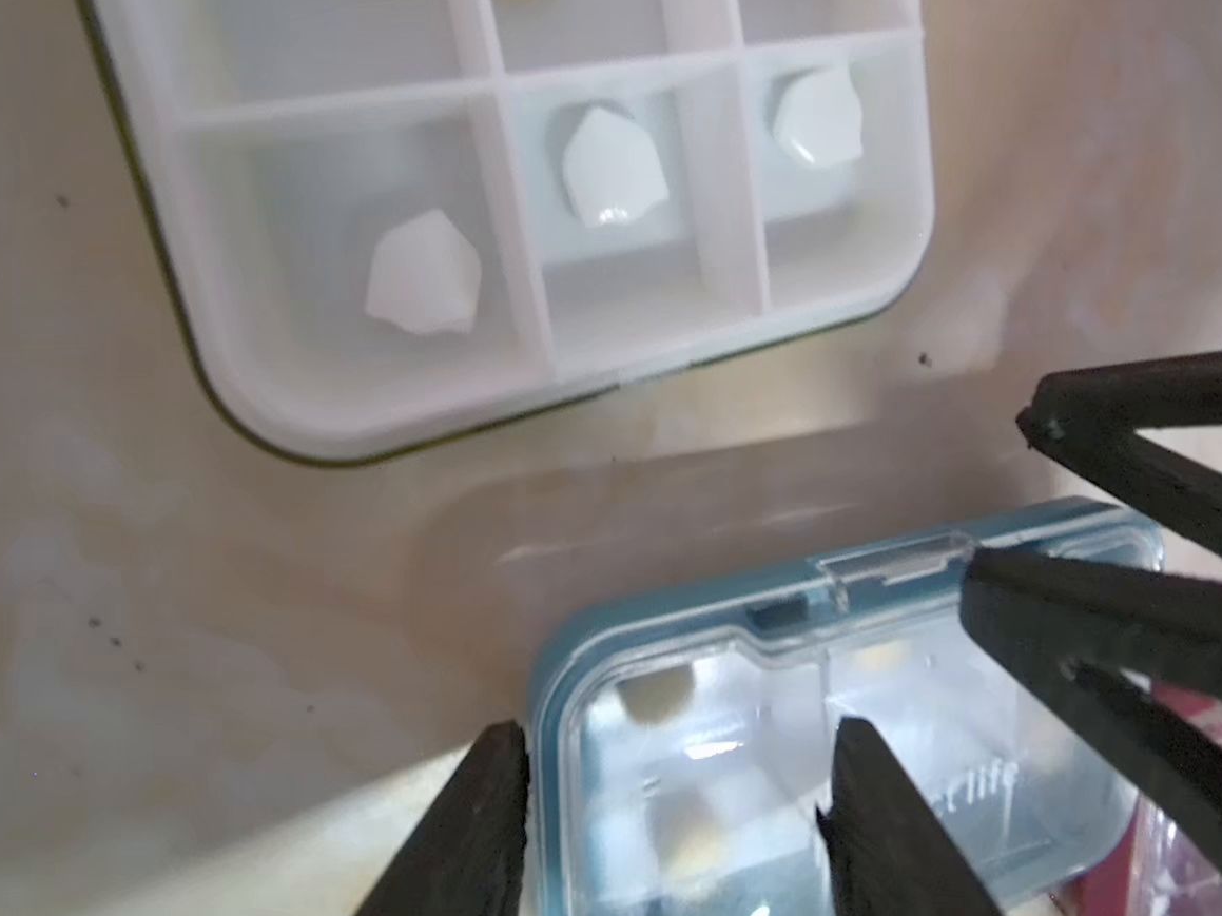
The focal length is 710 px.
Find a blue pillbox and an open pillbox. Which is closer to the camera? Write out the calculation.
Blue pillbox: pixel (743, 802), depth ≈ 11.0 cm
Open pillbox: pixel (504, 88), depth ≈ 7.6 cm
Comparison: 7.6 < 11.0
Closer to the camera: open pillbox
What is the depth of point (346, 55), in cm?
8.2
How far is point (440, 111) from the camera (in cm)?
8.1
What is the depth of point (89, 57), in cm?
7.4
